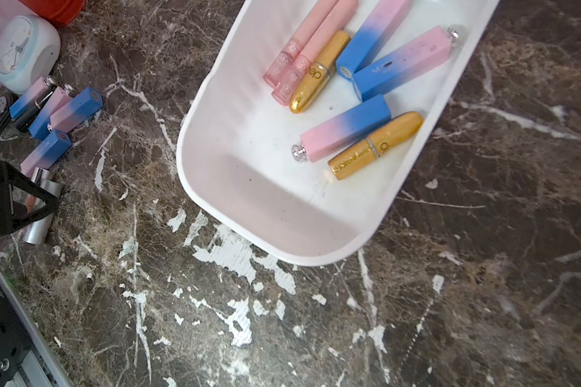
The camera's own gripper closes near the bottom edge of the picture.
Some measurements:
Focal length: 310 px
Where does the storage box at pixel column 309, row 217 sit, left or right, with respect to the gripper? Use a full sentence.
The lateral correction needed for the storage box is to the right.

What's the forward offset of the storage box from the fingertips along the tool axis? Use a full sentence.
The gripper's remaining advance to be level with the storage box is 16.7 centimeters.

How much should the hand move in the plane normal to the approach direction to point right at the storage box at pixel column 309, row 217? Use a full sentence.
Aligning the claw with the storage box at pixel column 309, row 217 in the gripper's frame takes 4.9 centimeters right and 3.7 centimeters down.

